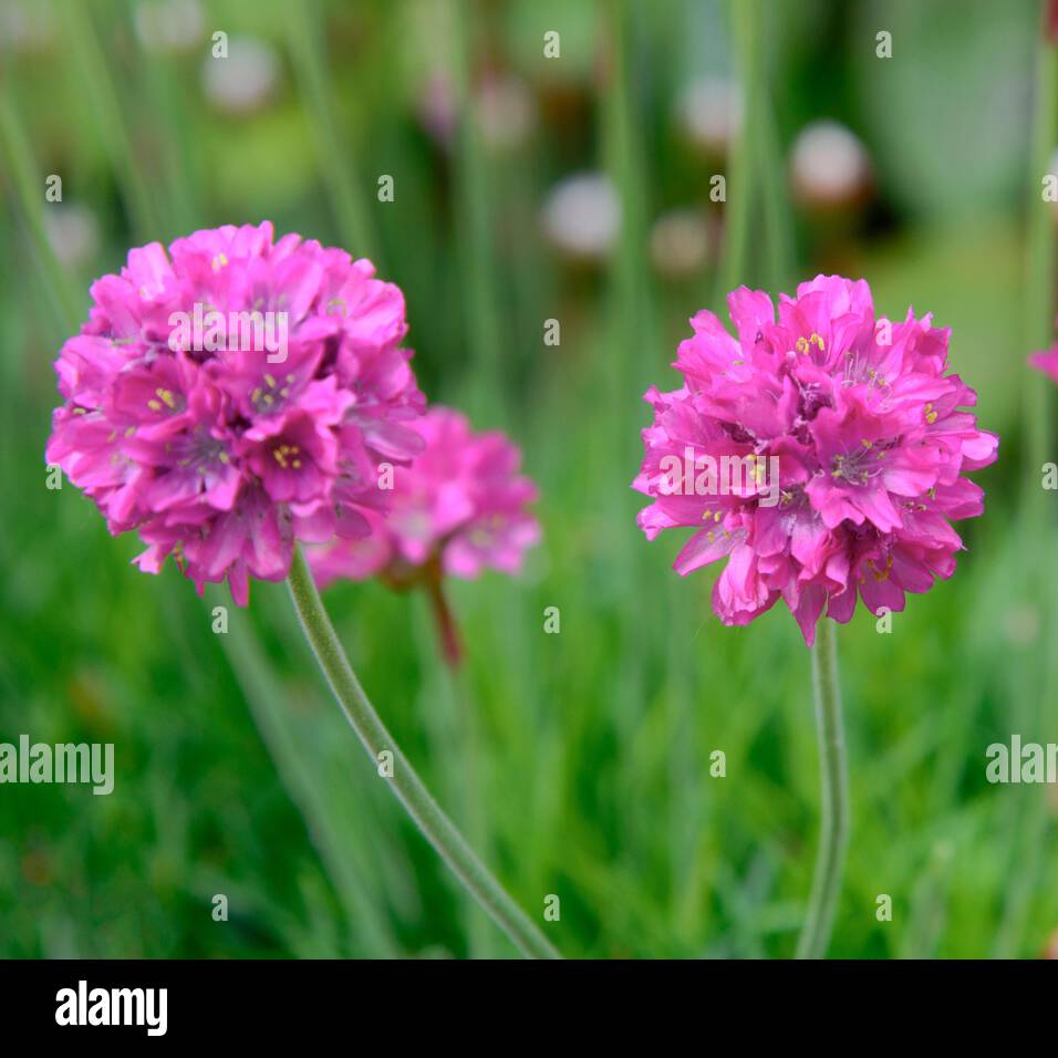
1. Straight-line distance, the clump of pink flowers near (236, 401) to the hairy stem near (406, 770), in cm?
2.9
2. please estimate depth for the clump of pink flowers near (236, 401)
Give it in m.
0.145
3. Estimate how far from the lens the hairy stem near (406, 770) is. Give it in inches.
6.1
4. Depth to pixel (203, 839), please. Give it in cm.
23.8
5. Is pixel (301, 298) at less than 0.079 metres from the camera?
no
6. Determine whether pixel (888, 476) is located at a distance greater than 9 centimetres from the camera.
yes
